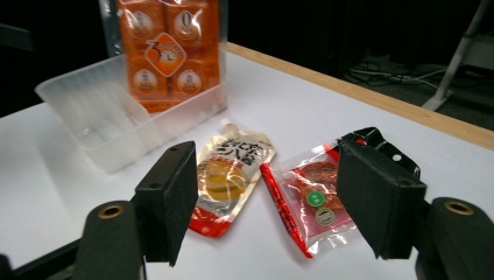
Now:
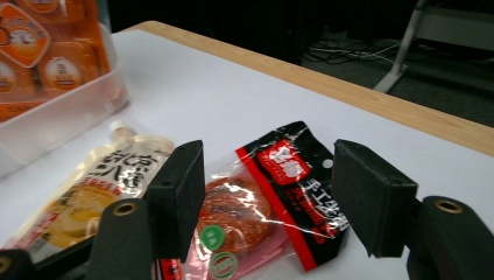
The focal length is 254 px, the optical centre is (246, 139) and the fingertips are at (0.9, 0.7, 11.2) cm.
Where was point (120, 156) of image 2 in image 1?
[234, 143]
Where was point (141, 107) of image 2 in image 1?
[236, 110]
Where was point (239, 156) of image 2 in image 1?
[325, 149]
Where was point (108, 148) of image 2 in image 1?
[221, 138]
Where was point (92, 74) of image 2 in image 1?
[209, 83]
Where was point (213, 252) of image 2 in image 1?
[317, 207]
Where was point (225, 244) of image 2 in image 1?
[325, 203]
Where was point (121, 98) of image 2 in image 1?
[223, 102]
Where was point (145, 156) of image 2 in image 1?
[253, 144]
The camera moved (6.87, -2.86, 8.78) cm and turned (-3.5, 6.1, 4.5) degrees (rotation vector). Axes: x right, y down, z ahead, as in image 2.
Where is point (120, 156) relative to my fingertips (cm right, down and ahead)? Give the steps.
Match in image 1: (234, 143)
Lens distortion: small
Without the rotation = (234, 143) rotated by (3.5, -6.1, -4.5) degrees = (206, 129)
Disparity in x = 206 − 120 = 86 px
Pixels from centre = 206 − 246 = -40 px
Depth = (focal length × move right − pixels from centre × move ahead) / disparity = (254 × 6.87 − (-40) × 8.78) / 86 = (1744.98 − (-351.2)) / 86 = 2096.18 / 86 = 24.4 cm
Right of the camera = (x − centre x) × depth / focal length = (120 − 246) × 24.4 / 254 = -12.1 cm
Down from the camera = (y − centre y) × depth / focal length = (156 − 139) × 24.4 / 254 = 1.6 cm
From the fingertips = (right, down, depth) − fingertips = (-12.1, 1.6, 24.4) − (0.9, 0.7, 11.2) = (-13.0, 0.9, 13.2) cm
Would closing now pinch that exact spot? no
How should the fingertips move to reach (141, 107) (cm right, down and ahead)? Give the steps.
Match in image 1: (236, 110)
Lens distortion: small
Without the rotation = (236, 110) rotated by (3.5, -6.1, -4.5) degrees = (206, 96)
Disparity in x = 206 − 141 = 65 px
Pixels from centre = 206 − 246 = -40 px
Depth = (focal length × move right − pixels from centre × move ahead) / disparity = (254 × 6.87 − (-40) × 8.78) / 65 = (1744.98 − (-351.2)) / 65 = 2096.18 / 65 = 32.2 cm
Right of the camera = (x − centre x) × depth / focal length = (141 − 246) × 32.2 / 254 = -13.3 cm
Down from the camera = (y − centre y) × depth / focal length = (107 − 139) × 32.2 / 254 = -4.1 cm
From the fingertips = (right, down, depth) − fingertips = (-13.3, -4.1, 32.2) − (0.9, 0.7, 11.2) = (-14.2, -4.8, 21.0) cm
Would closing now pinch that exact spot? no
